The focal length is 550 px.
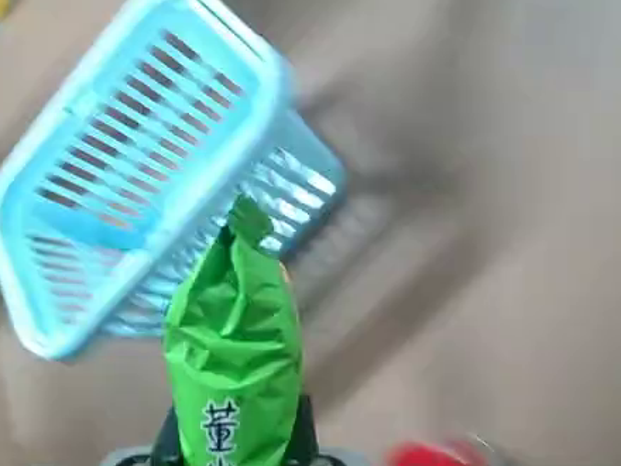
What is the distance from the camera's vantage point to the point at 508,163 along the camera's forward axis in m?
0.468

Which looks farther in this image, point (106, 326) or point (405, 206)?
point (405, 206)

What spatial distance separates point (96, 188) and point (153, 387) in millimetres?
231

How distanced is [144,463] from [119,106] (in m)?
0.503

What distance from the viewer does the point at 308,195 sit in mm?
534

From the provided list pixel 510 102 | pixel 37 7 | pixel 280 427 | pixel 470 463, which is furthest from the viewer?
pixel 37 7

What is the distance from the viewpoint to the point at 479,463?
16.42 inches

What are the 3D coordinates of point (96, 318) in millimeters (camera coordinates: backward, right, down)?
(-433, -173, 69)

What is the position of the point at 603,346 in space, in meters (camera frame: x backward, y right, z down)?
(-0.401, 0.208, 0.081)

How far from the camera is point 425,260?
0.481 metres

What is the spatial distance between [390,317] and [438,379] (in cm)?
6.5

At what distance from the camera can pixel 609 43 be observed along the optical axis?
0.454 meters

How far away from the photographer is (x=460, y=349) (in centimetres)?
44.8

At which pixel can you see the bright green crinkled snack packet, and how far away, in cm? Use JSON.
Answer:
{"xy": [230, 339], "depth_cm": 12.1}

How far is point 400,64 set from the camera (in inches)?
21.49

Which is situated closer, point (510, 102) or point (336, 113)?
point (510, 102)

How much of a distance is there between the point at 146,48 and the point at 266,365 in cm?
48.1

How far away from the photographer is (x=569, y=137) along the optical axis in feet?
1.475
